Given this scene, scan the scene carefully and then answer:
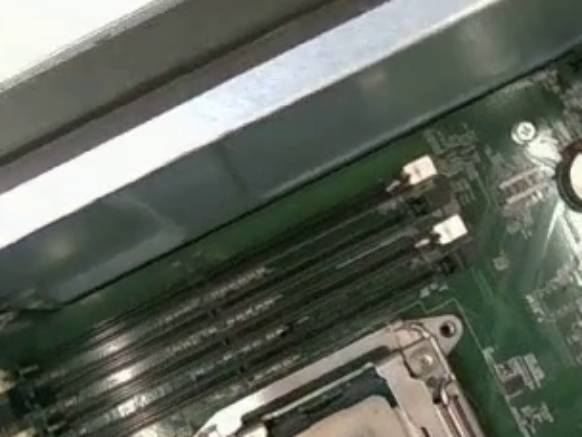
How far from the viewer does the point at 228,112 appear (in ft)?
0.34

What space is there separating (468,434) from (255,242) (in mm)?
92

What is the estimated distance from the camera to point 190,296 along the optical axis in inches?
9.74

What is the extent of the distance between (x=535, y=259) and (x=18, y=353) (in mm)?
172

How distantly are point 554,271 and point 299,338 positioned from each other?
0.09 meters

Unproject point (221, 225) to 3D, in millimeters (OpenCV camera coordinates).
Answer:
(-23, 2, 250)

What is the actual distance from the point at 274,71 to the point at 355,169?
14.9 centimetres

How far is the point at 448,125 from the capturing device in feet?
0.83

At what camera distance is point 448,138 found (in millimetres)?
252

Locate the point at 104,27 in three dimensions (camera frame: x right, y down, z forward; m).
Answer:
(-0.068, -0.069, 0.284)

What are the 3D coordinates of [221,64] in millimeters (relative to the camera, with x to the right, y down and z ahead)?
(-9, -21, 104)

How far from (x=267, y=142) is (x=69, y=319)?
0.372 ft

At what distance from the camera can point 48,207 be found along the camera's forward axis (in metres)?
0.10

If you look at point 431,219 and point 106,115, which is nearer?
point 106,115

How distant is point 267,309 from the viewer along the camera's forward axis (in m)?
0.25

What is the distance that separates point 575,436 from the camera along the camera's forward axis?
0.795 feet

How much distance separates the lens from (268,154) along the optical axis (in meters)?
0.19

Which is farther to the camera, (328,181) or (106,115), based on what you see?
(328,181)

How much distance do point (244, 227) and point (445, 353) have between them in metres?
0.08

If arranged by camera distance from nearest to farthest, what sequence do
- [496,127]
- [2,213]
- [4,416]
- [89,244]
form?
[2,213], [89,244], [4,416], [496,127]

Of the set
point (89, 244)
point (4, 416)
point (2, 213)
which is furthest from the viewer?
point (4, 416)

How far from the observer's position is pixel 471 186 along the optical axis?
0.823 ft

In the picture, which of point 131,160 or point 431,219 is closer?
point 131,160
